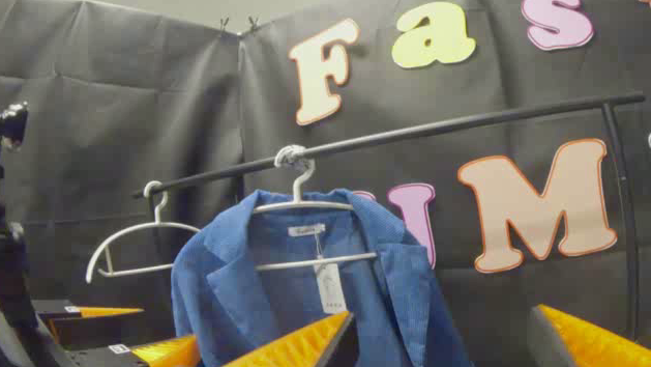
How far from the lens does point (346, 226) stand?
501 mm

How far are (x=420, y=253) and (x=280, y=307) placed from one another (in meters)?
0.224

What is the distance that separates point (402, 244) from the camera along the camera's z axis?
1.512ft

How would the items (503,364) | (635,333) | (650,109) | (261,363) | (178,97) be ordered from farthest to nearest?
(178,97)
(503,364)
(650,109)
(635,333)
(261,363)

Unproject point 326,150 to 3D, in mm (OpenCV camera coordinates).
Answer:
(1, -53, 478)

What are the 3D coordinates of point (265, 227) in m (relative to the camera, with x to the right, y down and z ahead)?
(-0.091, 0.071, 0.481)

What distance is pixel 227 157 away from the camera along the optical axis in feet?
3.205

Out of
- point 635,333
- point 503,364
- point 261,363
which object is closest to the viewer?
point 261,363

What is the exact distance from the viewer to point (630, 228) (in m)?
0.290

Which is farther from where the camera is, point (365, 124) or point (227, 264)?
point (365, 124)

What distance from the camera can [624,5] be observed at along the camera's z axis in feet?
1.628

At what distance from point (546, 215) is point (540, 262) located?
135 millimetres

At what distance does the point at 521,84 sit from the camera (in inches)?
26.08

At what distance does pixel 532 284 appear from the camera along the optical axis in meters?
0.638

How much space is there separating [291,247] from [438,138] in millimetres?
490

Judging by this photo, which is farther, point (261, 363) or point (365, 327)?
point (365, 327)

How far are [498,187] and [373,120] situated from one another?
0.380 metres

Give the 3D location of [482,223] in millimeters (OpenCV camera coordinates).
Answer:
(361, 109, 702)

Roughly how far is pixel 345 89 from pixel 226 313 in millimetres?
732

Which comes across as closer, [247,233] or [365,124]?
[247,233]

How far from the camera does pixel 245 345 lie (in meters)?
0.394

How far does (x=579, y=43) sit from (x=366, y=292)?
2.706 feet

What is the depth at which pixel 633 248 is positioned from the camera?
285mm
